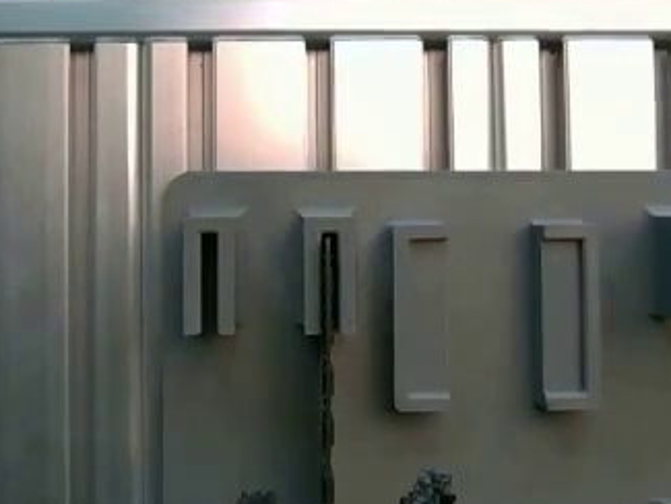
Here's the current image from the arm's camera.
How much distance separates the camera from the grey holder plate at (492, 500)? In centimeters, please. 27.7cm.
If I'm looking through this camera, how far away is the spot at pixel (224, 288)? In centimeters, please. 24.4cm.
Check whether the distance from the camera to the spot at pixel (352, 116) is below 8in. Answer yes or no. No.
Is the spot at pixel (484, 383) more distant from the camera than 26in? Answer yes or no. No.
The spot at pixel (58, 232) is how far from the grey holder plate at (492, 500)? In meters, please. 0.167m.
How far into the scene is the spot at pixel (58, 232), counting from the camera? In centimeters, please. 26.6cm.
